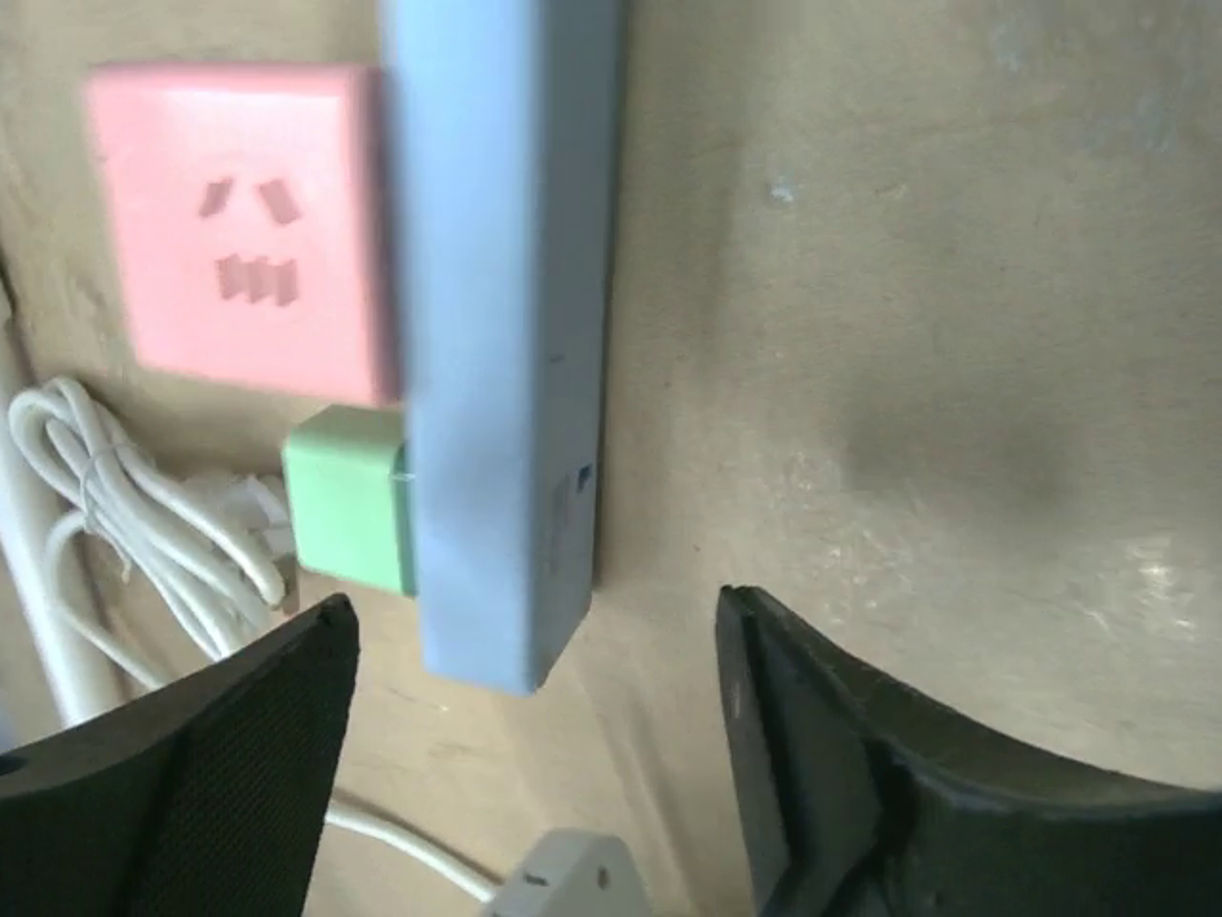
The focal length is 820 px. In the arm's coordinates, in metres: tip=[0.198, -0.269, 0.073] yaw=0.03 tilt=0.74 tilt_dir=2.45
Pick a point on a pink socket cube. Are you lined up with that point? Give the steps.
Pink socket cube: at (233, 142)
Going straight down, the gripper lands at: (691, 500)
Gap right in the picture ≈ -0.057 m
Gap up in the picture ≈ 0.077 m
Picture right, in the arm's axes = (cos(yaw), sin(yaw)) = (cos(0.03), sin(0.03)) = (1.000, 0.030)
Picture up, in the arm's axes = (-sin(yaw), cos(yaw)) = (-0.030, 1.000)
Move = gap right × picture right + gap up × picture up = -0.057 × (1.000, 0.030) + 0.077 × (-0.030, 1.000) = (-0.059, 0.075) m
Goal = tip + move = (0.198, -0.269) + (-0.059, 0.075) = (0.139, -0.194) m
Length of the move = √((-0.059)² + 0.075²) = 0.095 m
Lined up (within 0.02 m)? 0.095 ≥ 0.02, so no
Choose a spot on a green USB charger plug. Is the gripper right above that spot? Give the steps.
Green USB charger plug: at (346, 444)
Going straight down, the gripper lands at: (691, 500)
Gap right in the picture ≈ -0.071 m
Gap up in the picture ≈ 0.011 m
Picture right, in the arm's axes = (cos(yaw), sin(yaw)) = (cos(0.03), sin(0.03)) = (1.000, 0.030)
Picture up, in the arm's axes = (-sin(yaw), cos(yaw)) = (-0.030, 1.000)
Move = gap right × picture right + gap up × picture up = -0.071 × (1.000, 0.030) + 0.011 × (-0.030, 1.000) = (-0.071, 0.009) m
Goal = tip + move = (0.198, -0.269) + (-0.071, 0.009) = (0.127, -0.260) m
Length of the move = √((-0.071)² + 0.009²) = 0.072 m
Lined up (within 0.02 m)? 0.072 ≥ 0.02, so no
